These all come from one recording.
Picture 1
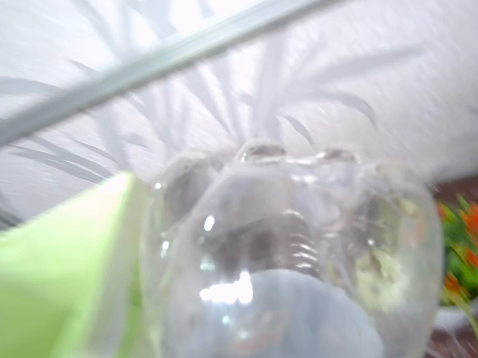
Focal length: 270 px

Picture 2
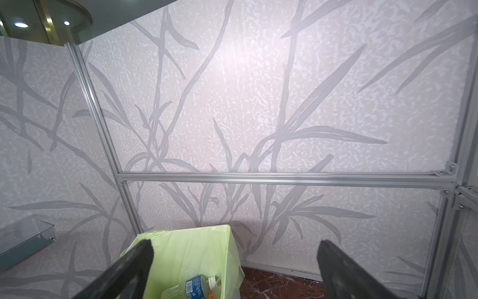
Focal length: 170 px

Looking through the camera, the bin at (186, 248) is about 48 centimetres away.
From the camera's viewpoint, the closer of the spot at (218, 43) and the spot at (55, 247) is the spot at (218, 43).
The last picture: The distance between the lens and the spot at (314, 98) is 48 centimetres.
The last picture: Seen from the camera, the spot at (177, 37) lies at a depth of 55 centimetres.
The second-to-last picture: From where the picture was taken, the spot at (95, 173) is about 68 centimetres away.
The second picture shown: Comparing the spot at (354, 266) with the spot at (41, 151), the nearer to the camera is the spot at (354, 266).
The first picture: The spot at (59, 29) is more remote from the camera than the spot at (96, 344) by 26 centimetres.
